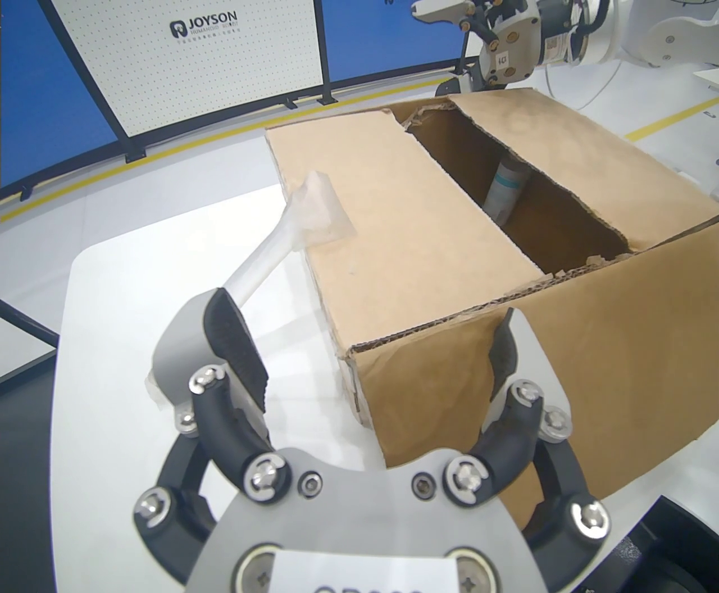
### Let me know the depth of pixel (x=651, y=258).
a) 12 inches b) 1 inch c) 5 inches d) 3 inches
c) 5 inches

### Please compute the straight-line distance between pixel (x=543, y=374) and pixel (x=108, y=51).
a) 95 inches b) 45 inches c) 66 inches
a) 95 inches

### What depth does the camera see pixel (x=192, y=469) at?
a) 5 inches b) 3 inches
b) 3 inches

